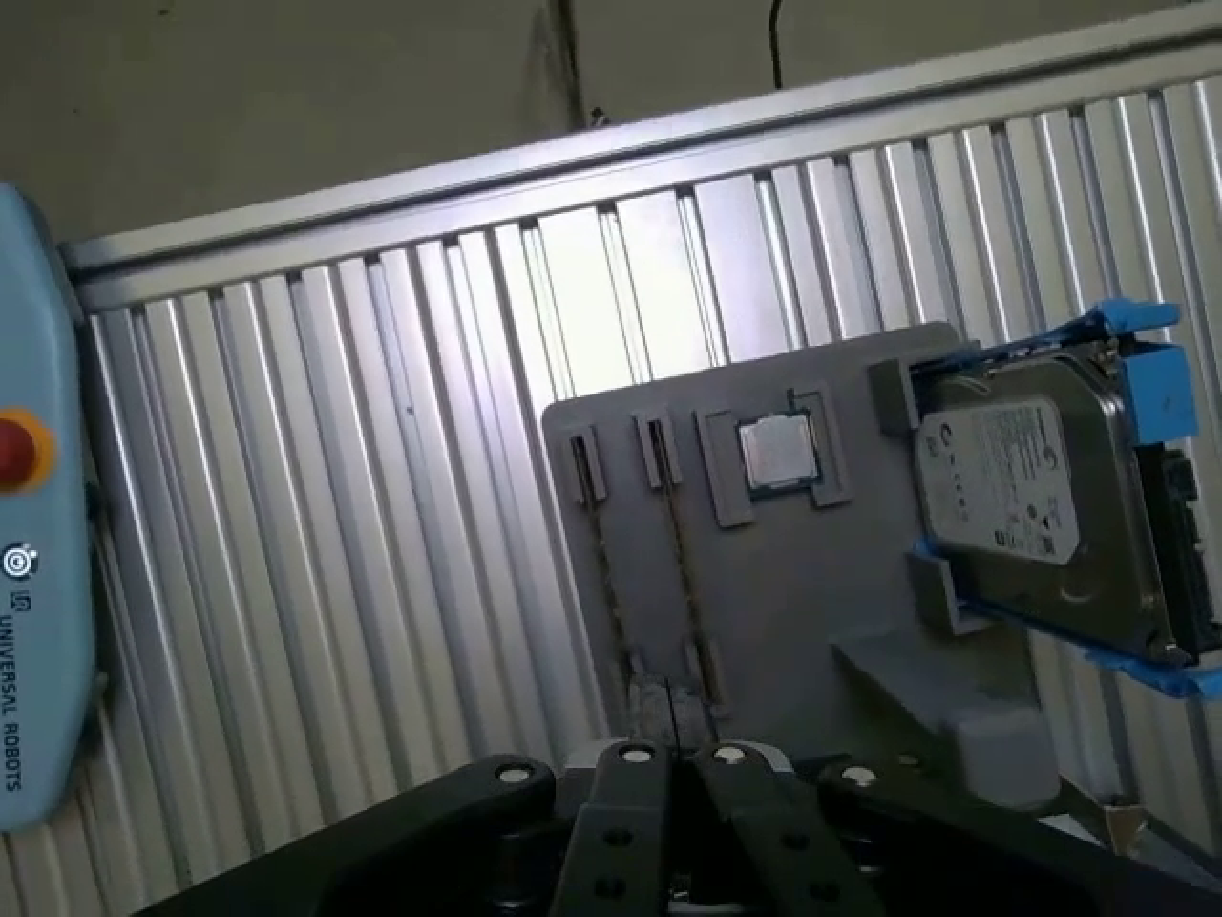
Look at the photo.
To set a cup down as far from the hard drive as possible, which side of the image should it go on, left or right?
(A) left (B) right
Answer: (A)
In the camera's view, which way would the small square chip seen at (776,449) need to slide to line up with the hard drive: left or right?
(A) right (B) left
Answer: (A)
